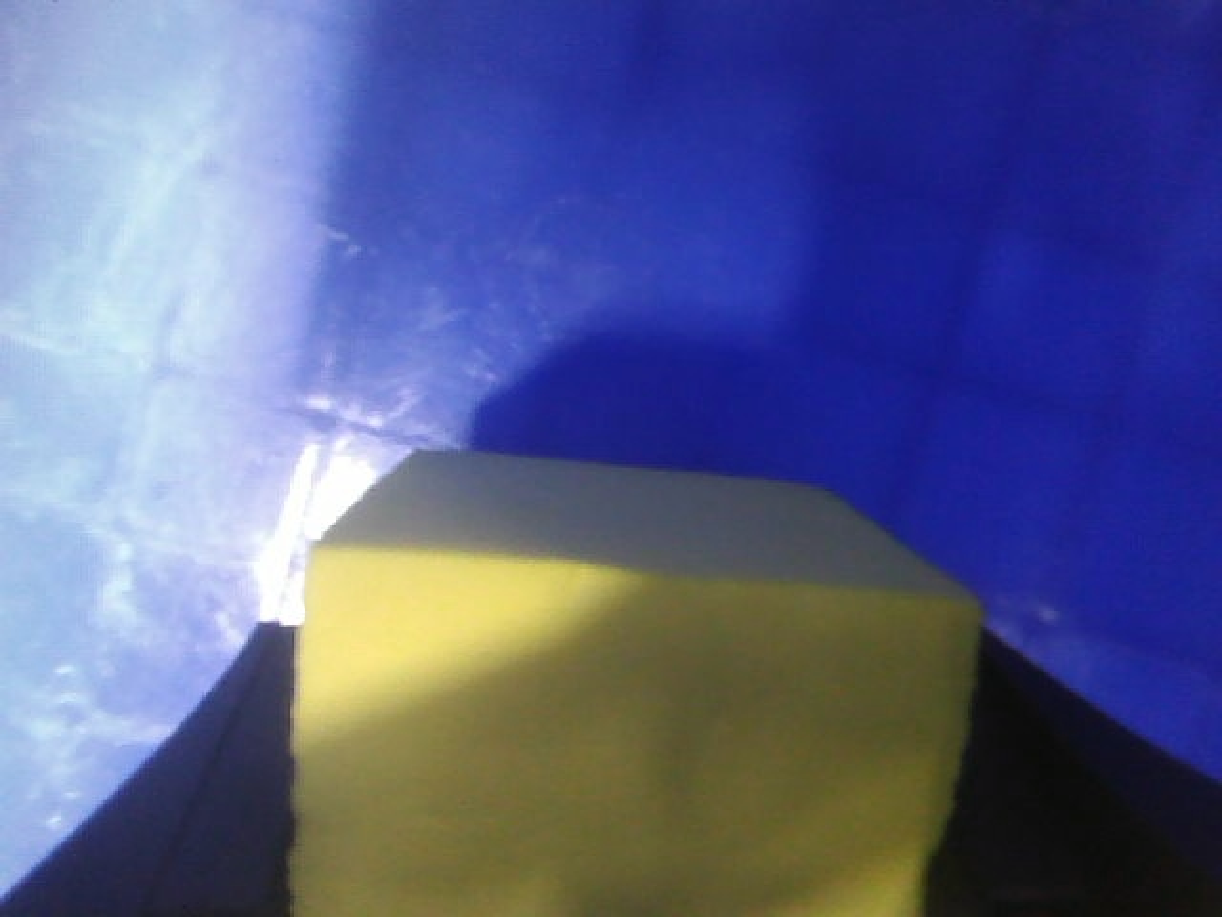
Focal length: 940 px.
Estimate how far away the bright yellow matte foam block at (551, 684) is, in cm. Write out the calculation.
Actual size ≈ 5.7 cm
Opposite edges: (296, 684), (972, 684)
Size in the image = 972 - 296 = 676 px
Distance from the camera = focal length * actual size / size in the image = 940 * 5.7 / 676 = 7.9 cm
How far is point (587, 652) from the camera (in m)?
0.078
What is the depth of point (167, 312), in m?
0.146
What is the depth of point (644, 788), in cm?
7.9
